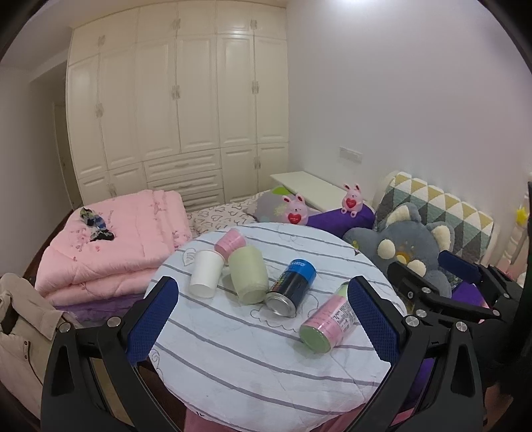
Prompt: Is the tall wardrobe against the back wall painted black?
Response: No, the tall wardrobe is white.

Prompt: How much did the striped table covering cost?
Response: The photo can't show its price.

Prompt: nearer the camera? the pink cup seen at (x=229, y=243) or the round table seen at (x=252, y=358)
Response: round table

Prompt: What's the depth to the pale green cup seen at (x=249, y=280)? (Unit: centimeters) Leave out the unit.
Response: 37.5

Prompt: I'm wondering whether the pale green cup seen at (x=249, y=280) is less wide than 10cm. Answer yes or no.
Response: Yes

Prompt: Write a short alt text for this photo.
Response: A robot gripper reaches toward a table holding several cups in a bedroom with soft toys and a bed.

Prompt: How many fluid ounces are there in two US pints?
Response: Two US pints equal 32 US fluid ounces.

